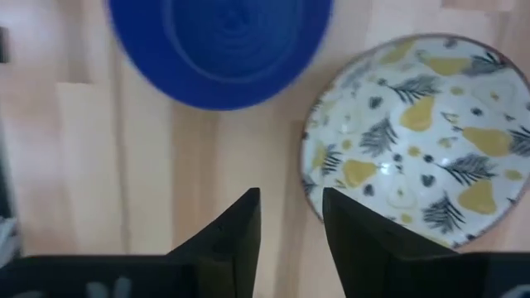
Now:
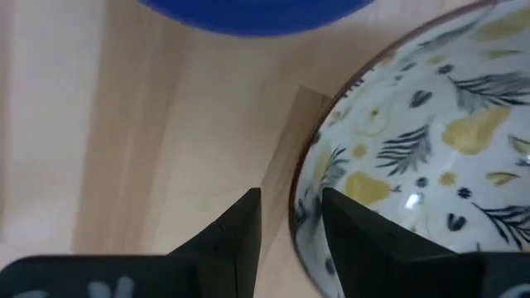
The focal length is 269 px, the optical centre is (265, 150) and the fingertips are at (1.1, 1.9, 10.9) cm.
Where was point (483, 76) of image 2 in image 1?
[406, 81]
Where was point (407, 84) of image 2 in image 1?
[362, 95]
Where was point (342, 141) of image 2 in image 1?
[331, 139]
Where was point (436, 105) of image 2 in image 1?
[388, 104]
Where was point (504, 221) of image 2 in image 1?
[458, 171]
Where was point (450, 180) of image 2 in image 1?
[416, 151]
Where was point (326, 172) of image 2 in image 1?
[324, 160]
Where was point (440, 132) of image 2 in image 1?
[398, 120]
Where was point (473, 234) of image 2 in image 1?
[441, 186]
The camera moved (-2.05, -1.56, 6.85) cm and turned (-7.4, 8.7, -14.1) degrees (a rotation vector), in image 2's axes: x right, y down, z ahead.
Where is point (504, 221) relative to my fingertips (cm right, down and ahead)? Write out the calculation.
Match in image 1: (458, 171)
Lens distortion: small
Corrected for the turn = (458, 171) rotated by (7.4, -8.7, 14.1) degrees = (395, 173)
Disparity in x = 395 - 504 = -109 px
Pixels from centre = 395 - 265 = 130 px
Depth = (focal length * move right - pixels from centre * move ahead) / disparity = (269 * (-2.05) - 130 * 6.85) / (-109) = (-551.45 - 890.5) / (-109) = -1441.95 / (-109) = 13.2 cm
Right of the camera ≈ 11.9 cm
Down from the camera ≈ 3.5 cm
From the fingertips = (right, down, depth) - fingertips = (11.9, 3.5, 13.2) - (1.1, 1.9, 10.9) = (10.8, 1.6, 2.3) cm
If I closed now, would that point be between the fingertips? no
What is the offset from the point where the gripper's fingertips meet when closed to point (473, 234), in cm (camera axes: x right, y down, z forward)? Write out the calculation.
Match in image 1: (441, 186)
Lens distortion: small
Corrected for the turn = (441, 186) rotated by (7.4, -8.7, 14.1) degrees = (377, 183)
Disparity in x = 377 - 473 = -96 px
Pixels from centre = 377 - 265 = 112 px
Depth = (focal length * move right - pixels from centre * move ahead) / disparity = (269 * (-2.05) - 112 * 6.85) / (-96) = (-551.45 - 767.2) / (-96) = -1318.65 / (-96) = 13.7 cm
Right of the camera ≈ 10.7 cm
Down from the camera ≈ 4.4 cm
From the fingertips = (right, down, depth) - fingertips = (10.7, 4.4, 13.7) - (1.1, 1.9, 10.9) = (9.6, 2.5, 2.8) cm
If I closed now, would that point be between the fingertips? no
